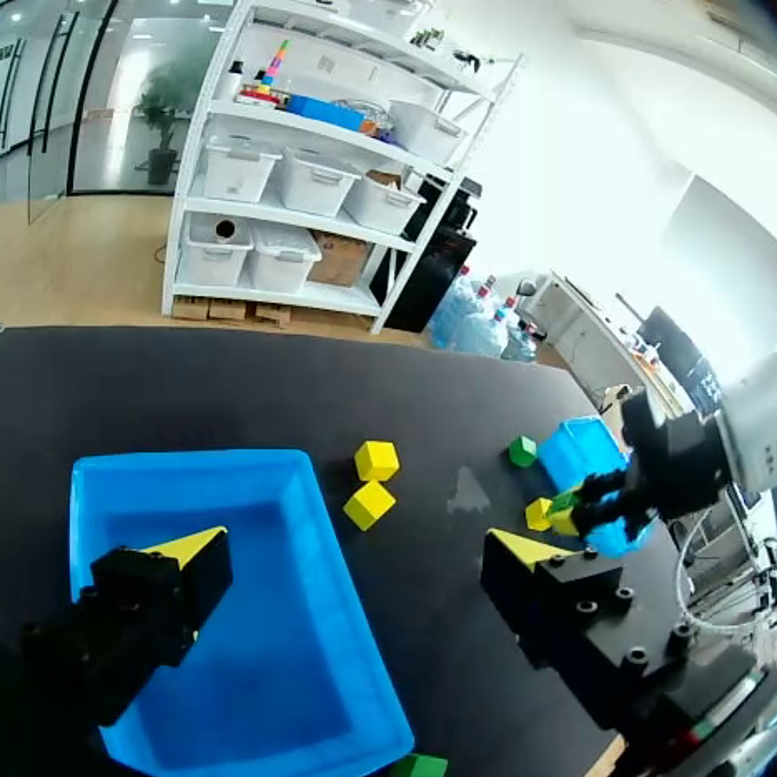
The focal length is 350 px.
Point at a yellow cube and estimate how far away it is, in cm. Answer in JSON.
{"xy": [370, 499], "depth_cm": 30.0}
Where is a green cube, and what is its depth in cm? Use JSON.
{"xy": [523, 450], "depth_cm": 44.6}
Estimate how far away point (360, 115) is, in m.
1.007
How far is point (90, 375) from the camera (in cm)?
28.8
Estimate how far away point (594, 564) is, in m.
0.063
